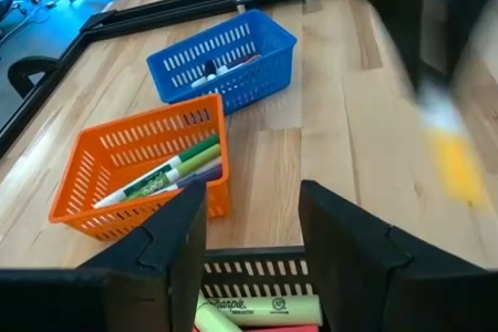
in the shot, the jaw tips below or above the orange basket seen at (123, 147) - below
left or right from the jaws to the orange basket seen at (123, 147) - left
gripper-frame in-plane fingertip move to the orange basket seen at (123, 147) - left 11 centimetres; down 8 centimetres
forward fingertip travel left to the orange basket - 25 centimetres
